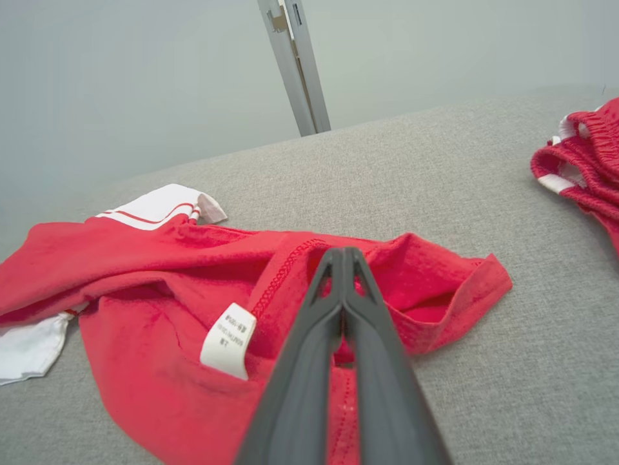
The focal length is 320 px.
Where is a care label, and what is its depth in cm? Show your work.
Pixel: (220, 356)
Endpoints: (221, 370), (245, 310)
Span in the image = √((245 - 221)² + (370 - 310)²) = 65 px
True span ≈ 2.8 cm
Depth = focal length · true span / span in the image = 320 · 2.8 / 65 = 13.8 cm
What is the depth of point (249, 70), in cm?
66.2
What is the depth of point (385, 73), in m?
0.66
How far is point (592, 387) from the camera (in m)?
0.15
